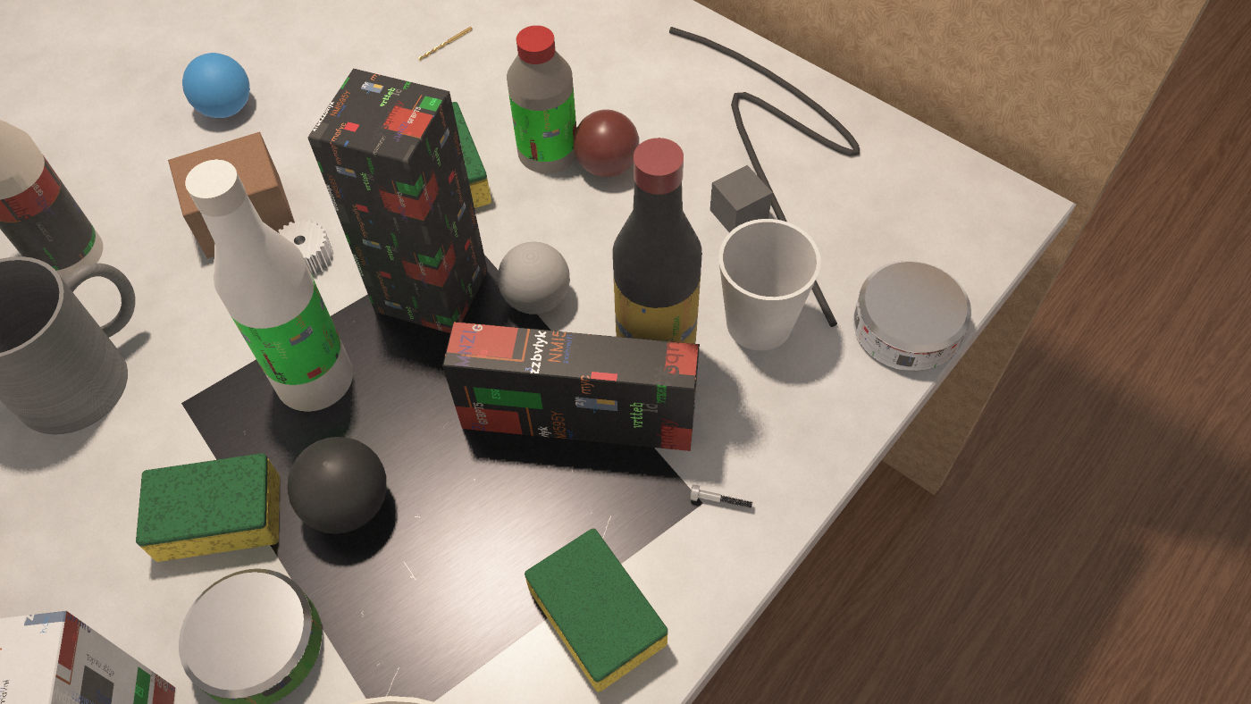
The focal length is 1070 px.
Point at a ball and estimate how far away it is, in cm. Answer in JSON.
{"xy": [606, 143], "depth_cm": 88.6}
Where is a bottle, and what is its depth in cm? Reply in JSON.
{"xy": [657, 252], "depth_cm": 68.2}
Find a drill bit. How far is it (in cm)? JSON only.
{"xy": [445, 43], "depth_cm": 102.0}
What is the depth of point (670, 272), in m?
0.693
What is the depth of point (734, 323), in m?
0.814
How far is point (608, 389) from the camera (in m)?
0.725
